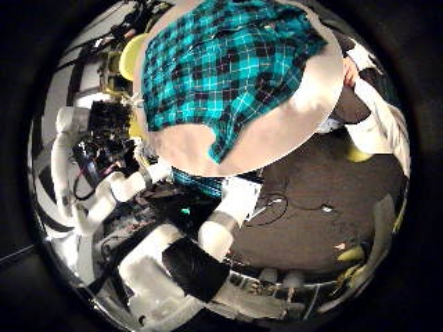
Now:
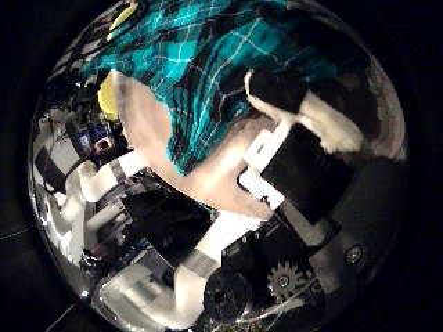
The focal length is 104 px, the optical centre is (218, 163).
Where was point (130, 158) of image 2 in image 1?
[155, 168]
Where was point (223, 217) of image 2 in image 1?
[229, 192]
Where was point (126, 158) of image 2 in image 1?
[152, 168]
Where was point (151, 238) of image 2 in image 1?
[176, 222]
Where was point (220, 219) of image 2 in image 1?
[227, 193]
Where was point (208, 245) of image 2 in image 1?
[220, 206]
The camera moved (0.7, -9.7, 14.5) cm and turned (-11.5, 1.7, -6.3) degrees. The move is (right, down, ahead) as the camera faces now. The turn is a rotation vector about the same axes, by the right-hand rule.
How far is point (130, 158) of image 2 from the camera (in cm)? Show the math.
In image 1: (155, 168)
Lens distortion: too large to triangulate
Estimated depth ≈ 34.2 cm
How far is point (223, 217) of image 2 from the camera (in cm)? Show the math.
In image 1: (229, 192)
Lens distortion: too large to triangulate
Estimated depth ≈ 22.9 cm
